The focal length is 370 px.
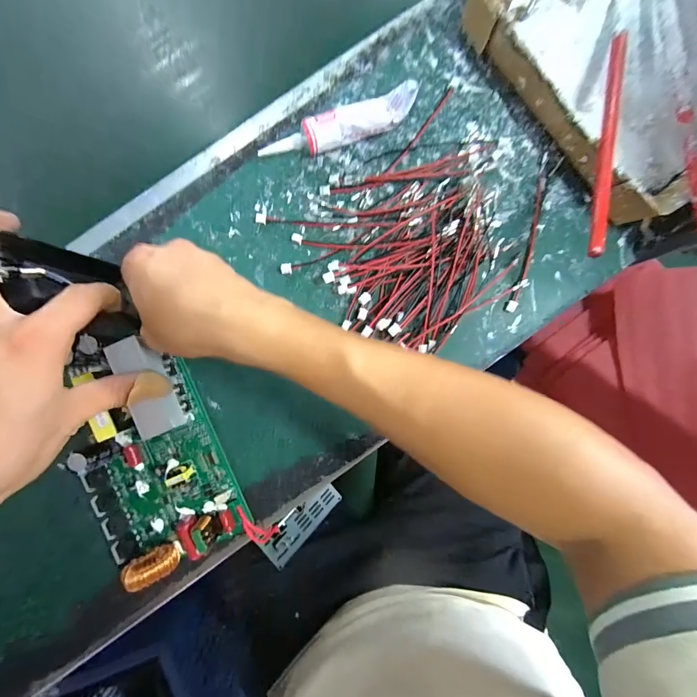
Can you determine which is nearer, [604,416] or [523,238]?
[523,238]

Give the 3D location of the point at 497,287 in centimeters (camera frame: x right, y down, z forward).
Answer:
(12.7, -5.2, 31.2)

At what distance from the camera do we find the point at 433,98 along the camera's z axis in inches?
12.35

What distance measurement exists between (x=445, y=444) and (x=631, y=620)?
0.105m

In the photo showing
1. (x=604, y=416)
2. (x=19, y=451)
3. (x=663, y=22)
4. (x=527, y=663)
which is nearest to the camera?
(x=19, y=451)

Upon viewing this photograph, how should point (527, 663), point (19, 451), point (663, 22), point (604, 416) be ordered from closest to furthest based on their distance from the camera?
point (19, 451) < point (527, 663) < point (663, 22) < point (604, 416)

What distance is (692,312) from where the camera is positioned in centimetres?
79.2

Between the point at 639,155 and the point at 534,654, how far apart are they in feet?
1.344

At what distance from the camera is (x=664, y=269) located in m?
0.785

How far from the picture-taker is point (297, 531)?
0.403 m

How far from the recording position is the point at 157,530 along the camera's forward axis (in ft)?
0.975

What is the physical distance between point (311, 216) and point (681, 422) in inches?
39.35

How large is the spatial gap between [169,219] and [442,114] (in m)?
0.249

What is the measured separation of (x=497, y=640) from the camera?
0.295m

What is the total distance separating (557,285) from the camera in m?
0.313

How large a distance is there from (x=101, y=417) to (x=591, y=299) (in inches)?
36.05

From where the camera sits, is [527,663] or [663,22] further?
[663,22]

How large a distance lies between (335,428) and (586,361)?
0.690m

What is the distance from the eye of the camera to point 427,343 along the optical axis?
0.995 feet

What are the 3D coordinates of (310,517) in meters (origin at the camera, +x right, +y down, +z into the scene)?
(-0.042, 0.191, 0.415)

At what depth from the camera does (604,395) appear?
0.770 metres

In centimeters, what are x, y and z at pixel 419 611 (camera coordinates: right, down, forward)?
(6.8, 25.5, 35.6)

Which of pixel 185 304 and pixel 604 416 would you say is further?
pixel 604 416
